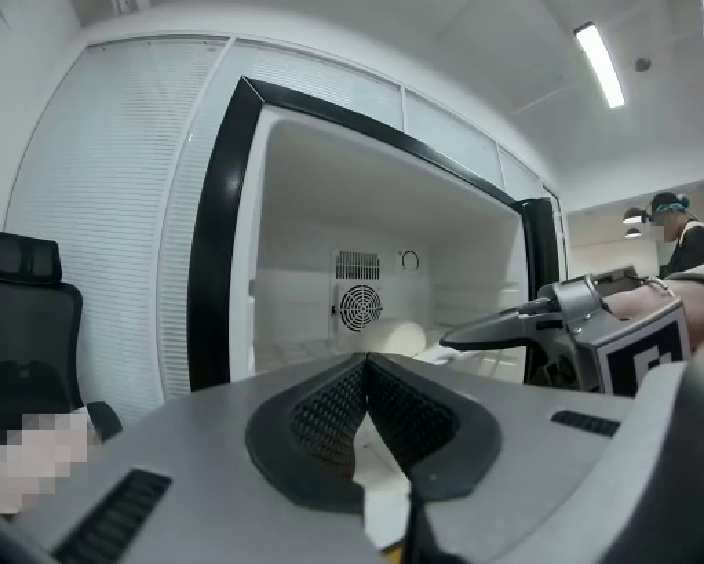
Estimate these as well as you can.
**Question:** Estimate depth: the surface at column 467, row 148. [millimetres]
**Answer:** Approximately 1197 millimetres.

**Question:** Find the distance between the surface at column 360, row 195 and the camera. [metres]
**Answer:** Approximately 0.209 metres.

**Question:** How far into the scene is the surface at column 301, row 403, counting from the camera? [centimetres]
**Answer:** Approximately 6.9 centimetres.

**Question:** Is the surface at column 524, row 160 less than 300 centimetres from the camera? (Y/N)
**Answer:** Y.

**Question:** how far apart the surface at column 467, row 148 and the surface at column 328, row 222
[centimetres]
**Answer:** Approximately 153.3 centimetres.

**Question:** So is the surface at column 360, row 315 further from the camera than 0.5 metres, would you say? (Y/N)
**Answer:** N.

